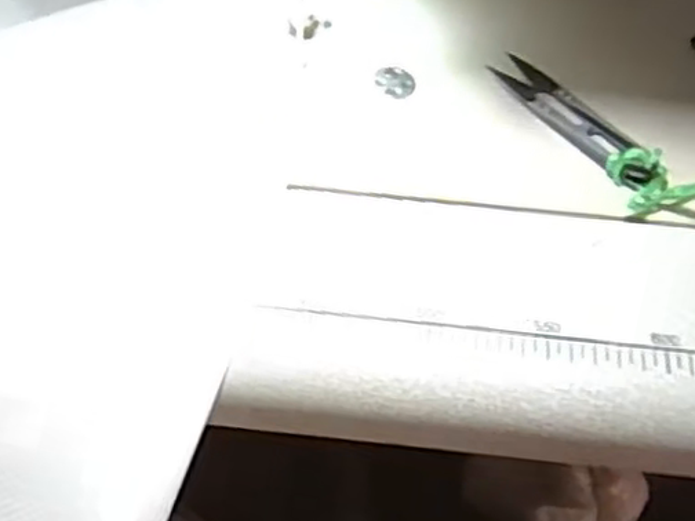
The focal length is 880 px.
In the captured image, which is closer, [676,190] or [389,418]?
[389,418]

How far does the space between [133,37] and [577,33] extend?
23.1cm

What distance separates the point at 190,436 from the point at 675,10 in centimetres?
33.7

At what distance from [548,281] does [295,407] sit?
12.3 centimetres

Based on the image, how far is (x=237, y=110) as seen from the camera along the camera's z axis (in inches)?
16.34

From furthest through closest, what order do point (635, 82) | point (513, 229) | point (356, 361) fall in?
point (635, 82) > point (513, 229) > point (356, 361)

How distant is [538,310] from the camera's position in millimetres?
379

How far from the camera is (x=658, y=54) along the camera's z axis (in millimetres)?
468

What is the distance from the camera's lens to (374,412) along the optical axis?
1.187 ft

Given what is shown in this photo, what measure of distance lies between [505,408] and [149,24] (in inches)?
9.22

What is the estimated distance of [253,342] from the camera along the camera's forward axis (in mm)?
368

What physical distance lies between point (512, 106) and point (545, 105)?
0.016 m

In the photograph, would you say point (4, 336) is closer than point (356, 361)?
Yes

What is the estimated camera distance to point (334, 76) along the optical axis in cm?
44.3

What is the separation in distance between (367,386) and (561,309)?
0.299ft

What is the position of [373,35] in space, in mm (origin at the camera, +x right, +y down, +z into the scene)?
(13, -112, 459)

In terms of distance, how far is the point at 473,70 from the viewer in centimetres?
45.3

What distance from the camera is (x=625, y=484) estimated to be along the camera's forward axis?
51.6 centimetres

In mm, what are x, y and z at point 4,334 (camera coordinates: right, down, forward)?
(-130, 28, 331)

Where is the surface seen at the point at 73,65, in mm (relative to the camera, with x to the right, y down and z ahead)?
(-119, -84, 392)

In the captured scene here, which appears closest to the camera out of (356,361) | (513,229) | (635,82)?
(356,361)

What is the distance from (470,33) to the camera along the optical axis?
0.470 meters

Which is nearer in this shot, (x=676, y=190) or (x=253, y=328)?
(x=253, y=328)
